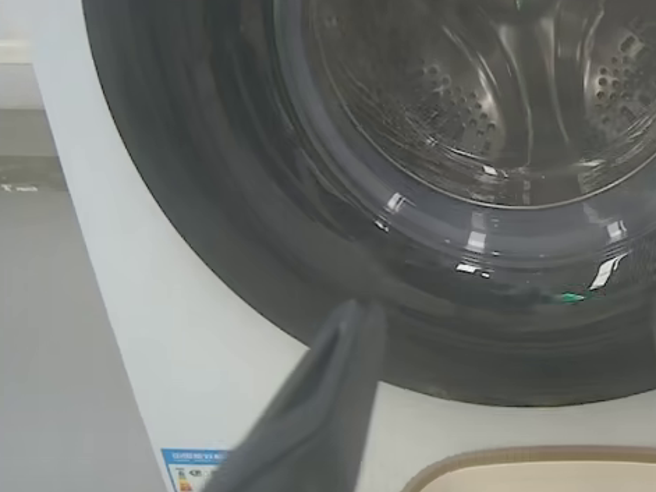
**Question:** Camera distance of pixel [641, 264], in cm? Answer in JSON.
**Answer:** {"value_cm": 42.0}

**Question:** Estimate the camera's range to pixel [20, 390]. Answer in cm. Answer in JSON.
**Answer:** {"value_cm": 92.0}

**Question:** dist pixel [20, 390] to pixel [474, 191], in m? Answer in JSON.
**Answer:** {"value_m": 0.648}

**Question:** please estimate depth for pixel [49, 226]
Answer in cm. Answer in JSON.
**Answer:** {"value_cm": 126.5}

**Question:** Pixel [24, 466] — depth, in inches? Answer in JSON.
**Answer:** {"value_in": 32.1}

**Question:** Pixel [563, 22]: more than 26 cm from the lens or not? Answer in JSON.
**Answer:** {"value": true}

